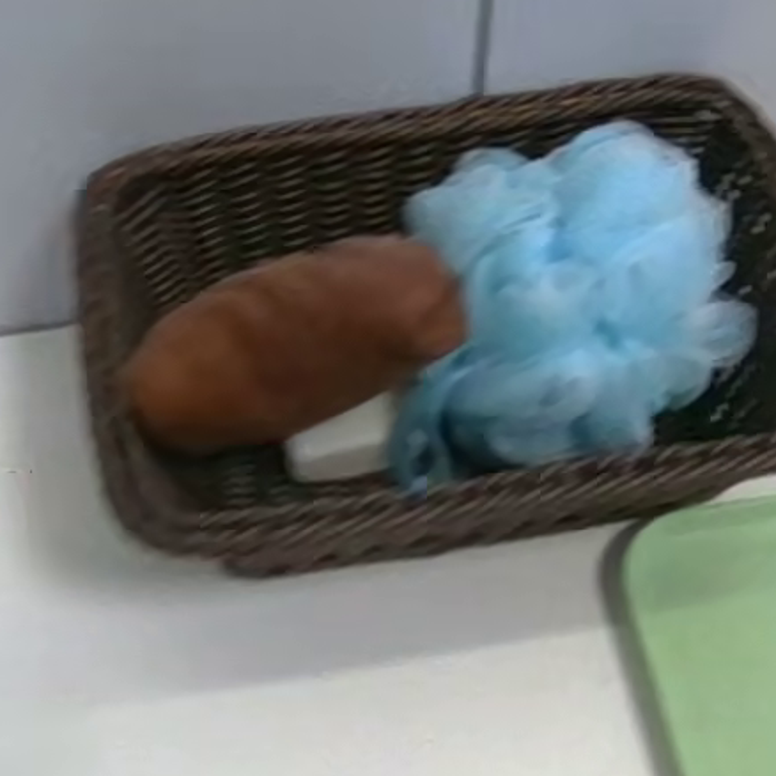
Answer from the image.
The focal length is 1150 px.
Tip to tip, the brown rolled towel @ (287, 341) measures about 13.3 cm.
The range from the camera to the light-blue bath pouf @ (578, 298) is 44.2 cm.
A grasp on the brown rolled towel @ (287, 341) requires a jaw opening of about 6.5 cm.
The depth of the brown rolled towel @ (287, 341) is 43.2 cm.
